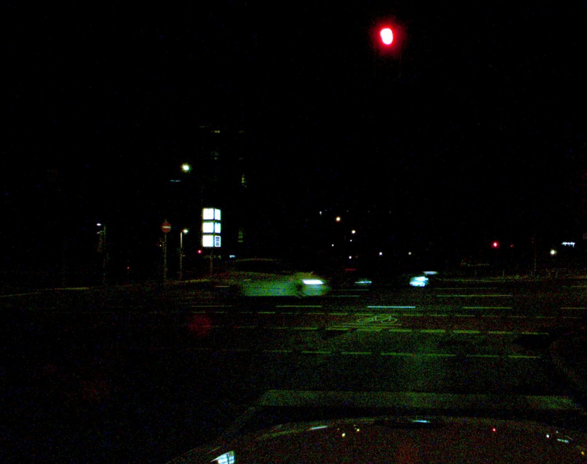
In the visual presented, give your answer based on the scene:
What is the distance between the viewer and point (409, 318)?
34.0ft

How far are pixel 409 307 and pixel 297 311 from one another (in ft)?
11.1

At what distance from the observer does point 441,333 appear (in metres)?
8.18

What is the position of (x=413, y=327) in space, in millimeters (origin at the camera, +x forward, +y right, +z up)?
(9078, 2616, -2088)

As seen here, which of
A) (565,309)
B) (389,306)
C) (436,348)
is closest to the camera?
(436,348)

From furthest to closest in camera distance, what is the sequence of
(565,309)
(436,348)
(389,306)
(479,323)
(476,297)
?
(476,297) > (389,306) > (565,309) > (479,323) > (436,348)

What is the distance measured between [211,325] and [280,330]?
1.81 m

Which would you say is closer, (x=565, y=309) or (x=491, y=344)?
(x=491, y=344)

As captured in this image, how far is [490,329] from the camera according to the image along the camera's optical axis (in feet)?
27.4

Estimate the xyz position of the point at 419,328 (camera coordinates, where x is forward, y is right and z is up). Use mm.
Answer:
(8793, 2661, -2059)

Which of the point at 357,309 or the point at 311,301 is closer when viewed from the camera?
the point at 357,309

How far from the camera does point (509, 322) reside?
913 cm

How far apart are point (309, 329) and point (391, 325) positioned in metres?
1.86

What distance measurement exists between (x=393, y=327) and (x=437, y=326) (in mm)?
1013

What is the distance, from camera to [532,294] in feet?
48.9

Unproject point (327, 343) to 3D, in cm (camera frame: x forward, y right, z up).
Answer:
(779, 63, -200)

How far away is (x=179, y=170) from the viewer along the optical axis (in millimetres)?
66560

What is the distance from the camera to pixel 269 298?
1697 centimetres

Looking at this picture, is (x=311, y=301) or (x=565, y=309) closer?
(x=565, y=309)

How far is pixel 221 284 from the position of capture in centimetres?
1685

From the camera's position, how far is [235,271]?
1675 centimetres

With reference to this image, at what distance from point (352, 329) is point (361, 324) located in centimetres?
83

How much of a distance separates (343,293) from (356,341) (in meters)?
10.7
